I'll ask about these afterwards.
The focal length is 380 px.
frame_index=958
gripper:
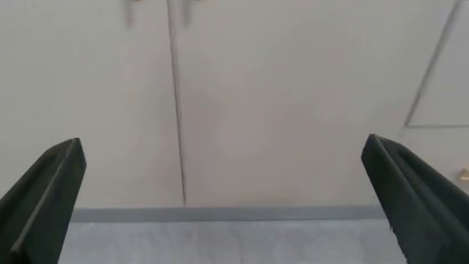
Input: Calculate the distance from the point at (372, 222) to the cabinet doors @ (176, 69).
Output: 24 inches
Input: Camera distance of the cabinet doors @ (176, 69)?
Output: 23 inches
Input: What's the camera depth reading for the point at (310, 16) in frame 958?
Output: 22 inches
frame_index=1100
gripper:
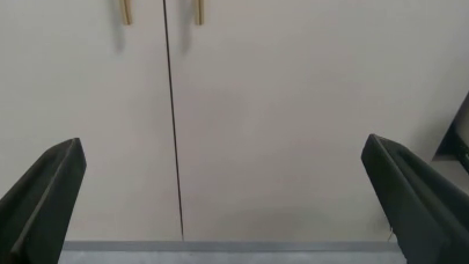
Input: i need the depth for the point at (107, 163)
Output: 22 inches
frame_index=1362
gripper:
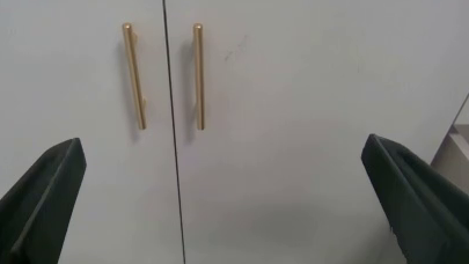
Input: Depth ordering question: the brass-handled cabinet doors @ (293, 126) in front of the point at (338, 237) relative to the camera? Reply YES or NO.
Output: YES
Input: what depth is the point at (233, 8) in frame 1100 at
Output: 17 inches
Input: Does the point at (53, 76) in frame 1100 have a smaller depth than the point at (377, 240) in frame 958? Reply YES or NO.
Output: YES
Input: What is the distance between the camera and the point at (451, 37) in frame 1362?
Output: 19 inches
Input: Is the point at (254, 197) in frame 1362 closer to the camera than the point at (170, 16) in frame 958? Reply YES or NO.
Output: NO
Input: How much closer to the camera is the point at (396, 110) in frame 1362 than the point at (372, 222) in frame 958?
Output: 15 inches
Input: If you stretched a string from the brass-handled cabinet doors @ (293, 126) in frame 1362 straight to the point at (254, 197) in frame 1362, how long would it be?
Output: 6 inches
